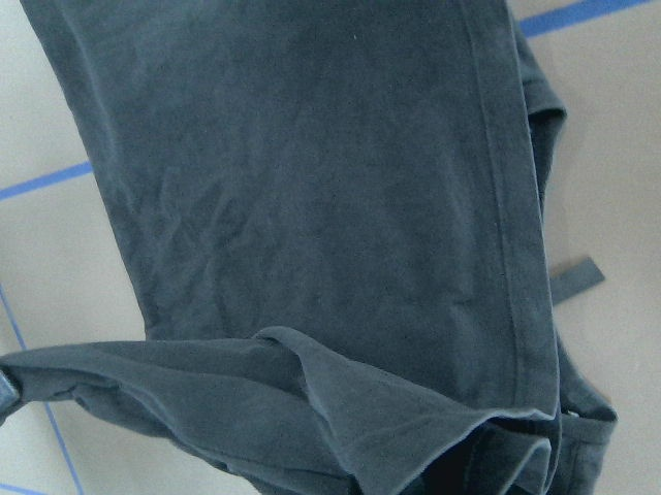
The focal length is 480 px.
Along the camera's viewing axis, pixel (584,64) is 24.3 centimeters out.
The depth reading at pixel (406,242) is 29.7 centimeters.
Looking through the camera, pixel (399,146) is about 28.6 centimeters away.
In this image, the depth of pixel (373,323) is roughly 31.5 centimeters.
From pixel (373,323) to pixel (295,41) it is 18.6 centimeters.
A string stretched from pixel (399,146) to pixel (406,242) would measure 5.9 centimeters.
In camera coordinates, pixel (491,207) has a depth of 27.4 centimeters.
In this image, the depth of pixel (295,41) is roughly 29.7 centimeters.
